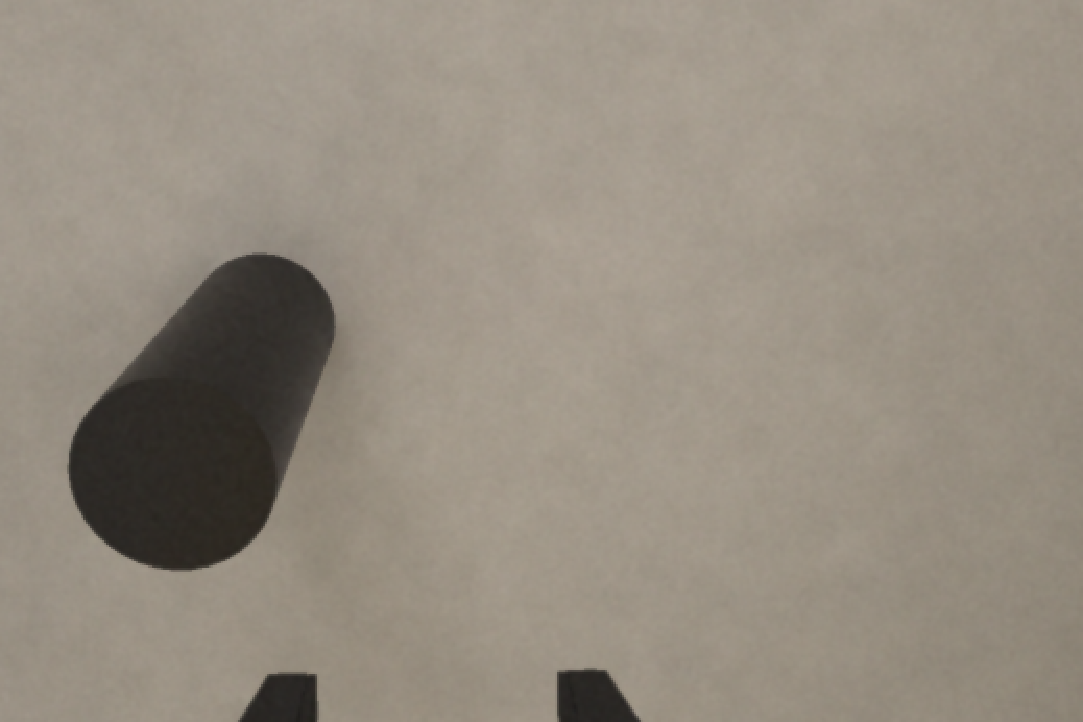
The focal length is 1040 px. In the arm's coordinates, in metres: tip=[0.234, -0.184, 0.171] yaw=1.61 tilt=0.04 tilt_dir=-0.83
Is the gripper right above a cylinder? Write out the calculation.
Cylinder: pixel (205, 418)
Spot straight below the gripper: (448, 364)
Offset right in the picture ~ -0.033 m
Offset up in the picture ~ 0.018 m (as if seen from straight overhead; perspective puts the point's pixel below the landing spot)
Picture right, in the arm's axes = (cos(yaw), sin(yaw)) = (cos(1.61), sin(1.61)) = (-0.039, 0.999)
Picture up, in the arm's axes = (-sin(yaw), cos(yaw)) = (-0.999, -0.039)
Move = offset right * picture right + offset up * picture up = -0.033 * (-0.039, 0.999) + 0.018 * (-0.999, -0.039) = (-0.017, -0.034) m
Target = tip + move = (0.234, -0.184) + (-0.017, -0.034) = (0.217, -0.218) m
Length of the move = sqrt((-0.017)**2 + (-0.034)**2) = 0.038 m
Lined up (within 0.02 m)? 0.038 >= 0.02, so no
